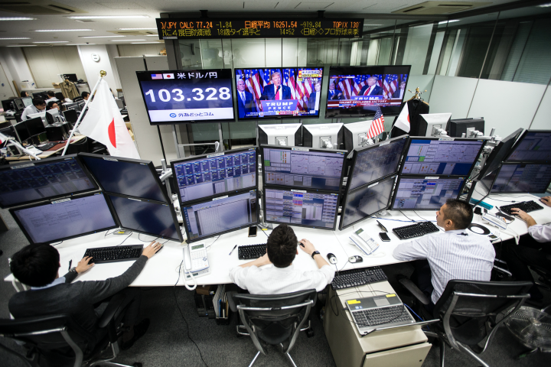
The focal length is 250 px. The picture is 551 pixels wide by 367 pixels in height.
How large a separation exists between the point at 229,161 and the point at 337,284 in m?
1.17

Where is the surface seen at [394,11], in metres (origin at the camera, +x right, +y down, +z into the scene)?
(2.27, -3.28, 4.70)

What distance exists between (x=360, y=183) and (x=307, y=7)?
12.1 ft

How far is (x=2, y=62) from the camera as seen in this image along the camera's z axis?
1020cm

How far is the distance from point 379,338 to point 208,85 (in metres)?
4.01

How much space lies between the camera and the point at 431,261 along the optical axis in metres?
1.71

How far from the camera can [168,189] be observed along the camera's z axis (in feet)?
6.57

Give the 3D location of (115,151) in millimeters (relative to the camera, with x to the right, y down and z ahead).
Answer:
(-1534, -304, 2352)

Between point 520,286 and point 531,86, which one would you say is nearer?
point 520,286

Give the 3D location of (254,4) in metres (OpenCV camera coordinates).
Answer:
(-0.33, -2.80, 3.85)

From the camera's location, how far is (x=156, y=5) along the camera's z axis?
376cm

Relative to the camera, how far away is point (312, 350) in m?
2.00

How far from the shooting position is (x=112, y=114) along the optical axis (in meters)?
2.29

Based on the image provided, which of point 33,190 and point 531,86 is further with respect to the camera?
point 531,86

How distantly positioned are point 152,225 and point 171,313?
0.92 metres

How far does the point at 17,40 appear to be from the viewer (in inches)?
318

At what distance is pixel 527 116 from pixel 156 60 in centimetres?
604

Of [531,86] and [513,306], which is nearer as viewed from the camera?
[513,306]

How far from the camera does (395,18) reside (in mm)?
4953

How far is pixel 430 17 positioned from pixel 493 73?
187cm

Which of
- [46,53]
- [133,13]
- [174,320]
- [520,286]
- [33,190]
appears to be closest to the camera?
[520,286]

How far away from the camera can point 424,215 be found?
2.37m

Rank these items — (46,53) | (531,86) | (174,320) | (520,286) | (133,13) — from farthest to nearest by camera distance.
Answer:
(46,53) → (133,13) → (531,86) → (174,320) → (520,286)
